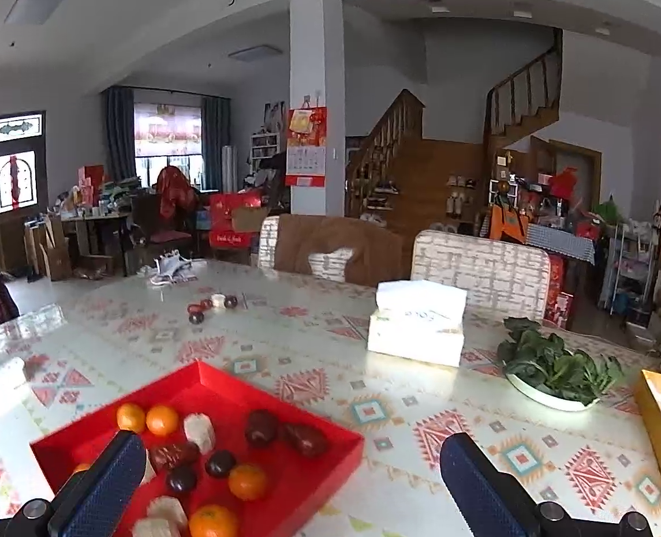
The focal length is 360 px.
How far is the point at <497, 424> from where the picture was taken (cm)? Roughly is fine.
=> 35 cm or so.
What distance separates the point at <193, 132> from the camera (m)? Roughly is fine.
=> Its depth is about 6.28 m.
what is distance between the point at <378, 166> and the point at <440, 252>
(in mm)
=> Close to 3299 mm.
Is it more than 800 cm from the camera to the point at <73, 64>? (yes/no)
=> no
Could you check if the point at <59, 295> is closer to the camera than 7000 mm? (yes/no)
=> yes
